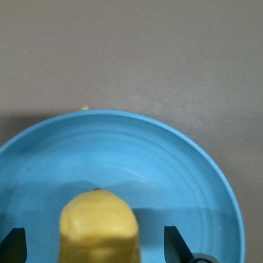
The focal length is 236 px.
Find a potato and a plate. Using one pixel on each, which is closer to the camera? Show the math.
Potato: pixel (100, 237), depth ≈ 12.3 cm
Plate: pixel (97, 152), depth ≈ 16.6 cm
Comparison: 12.3 < 16.6
Answer: potato
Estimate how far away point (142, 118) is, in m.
0.151
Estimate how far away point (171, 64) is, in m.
0.169
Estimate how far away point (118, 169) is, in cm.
16.9
